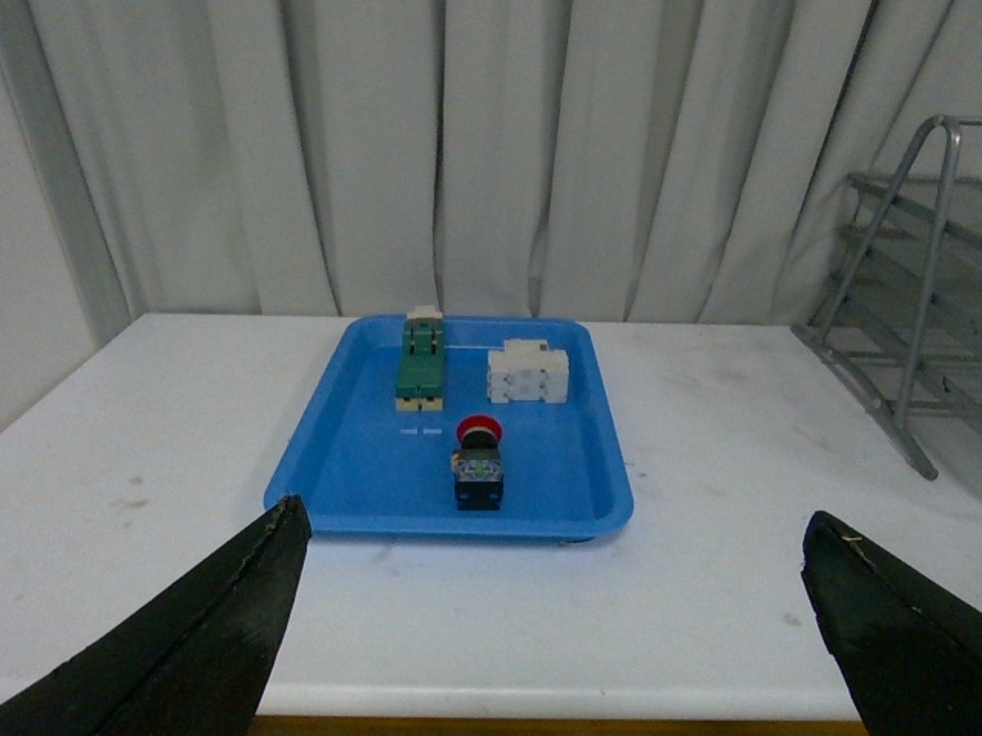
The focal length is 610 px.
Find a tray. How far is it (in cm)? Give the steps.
Position in the image: (361, 460)
Endpoints: (300, 422), (616, 432)
Apparent span = √((616 − 300)² + (432 − 422)²) = 316 px
Real span ≈ 26.2 cm
Depth = focal length × real span / apparent span = 610 × 26.2 / 316 = 50.6 cm
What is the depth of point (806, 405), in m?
0.60
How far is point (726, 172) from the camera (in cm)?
65.1
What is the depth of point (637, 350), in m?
0.69
